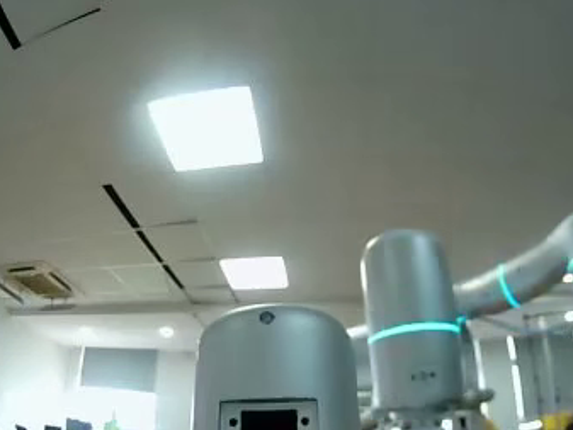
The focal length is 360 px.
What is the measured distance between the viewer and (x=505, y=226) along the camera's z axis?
284.8cm

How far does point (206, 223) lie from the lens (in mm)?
2887

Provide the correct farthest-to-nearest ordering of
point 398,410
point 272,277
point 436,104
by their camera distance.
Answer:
point 272,277 → point 436,104 → point 398,410

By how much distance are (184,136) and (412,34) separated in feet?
4.58

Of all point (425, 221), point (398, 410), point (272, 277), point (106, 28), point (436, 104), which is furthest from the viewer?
point (272, 277)

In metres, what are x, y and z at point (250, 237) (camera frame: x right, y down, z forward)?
(-0.303, 0.186, 3.065)

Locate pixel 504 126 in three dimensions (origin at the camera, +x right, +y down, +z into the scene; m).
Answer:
(1.392, -0.655, 2.010)

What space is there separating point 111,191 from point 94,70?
1.05 m

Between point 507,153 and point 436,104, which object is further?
point 507,153

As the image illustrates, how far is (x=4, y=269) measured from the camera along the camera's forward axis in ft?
10.58

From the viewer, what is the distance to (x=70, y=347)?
499.3 centimetres

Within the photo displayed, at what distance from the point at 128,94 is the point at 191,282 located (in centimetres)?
233.1

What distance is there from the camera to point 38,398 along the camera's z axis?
13.147 ft

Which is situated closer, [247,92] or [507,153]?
[247,92]

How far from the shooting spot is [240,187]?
8.459ft

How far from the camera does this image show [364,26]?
1.62 meters

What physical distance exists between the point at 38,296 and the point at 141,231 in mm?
2356

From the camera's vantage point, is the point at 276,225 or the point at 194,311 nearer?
the point at 276,225

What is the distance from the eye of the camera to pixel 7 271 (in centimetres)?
326.8

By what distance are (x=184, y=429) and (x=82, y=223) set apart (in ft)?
10.31

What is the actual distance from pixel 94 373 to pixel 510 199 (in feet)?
19.17

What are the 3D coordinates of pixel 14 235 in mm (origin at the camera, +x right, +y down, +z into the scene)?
(-2594, 33, 2752)

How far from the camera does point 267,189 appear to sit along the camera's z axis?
259.5cm
